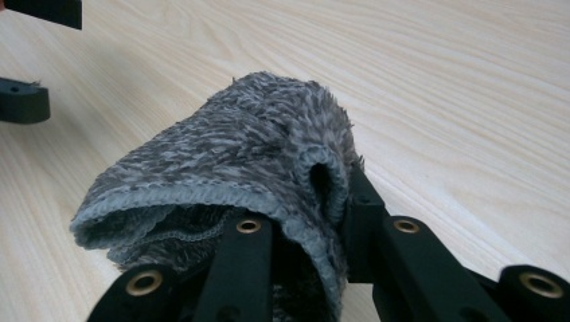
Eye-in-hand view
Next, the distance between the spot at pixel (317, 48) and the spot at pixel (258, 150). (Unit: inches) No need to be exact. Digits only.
8
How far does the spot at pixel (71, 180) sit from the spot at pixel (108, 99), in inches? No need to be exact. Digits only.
3
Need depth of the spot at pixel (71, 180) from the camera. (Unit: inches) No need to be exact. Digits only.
8
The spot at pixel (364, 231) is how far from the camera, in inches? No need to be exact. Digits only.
3
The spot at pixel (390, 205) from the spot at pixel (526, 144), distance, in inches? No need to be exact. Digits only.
4
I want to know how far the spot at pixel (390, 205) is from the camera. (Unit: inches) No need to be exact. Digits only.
7
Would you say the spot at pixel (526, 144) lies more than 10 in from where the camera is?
No.
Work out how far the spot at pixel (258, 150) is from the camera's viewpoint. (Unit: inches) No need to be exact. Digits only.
4
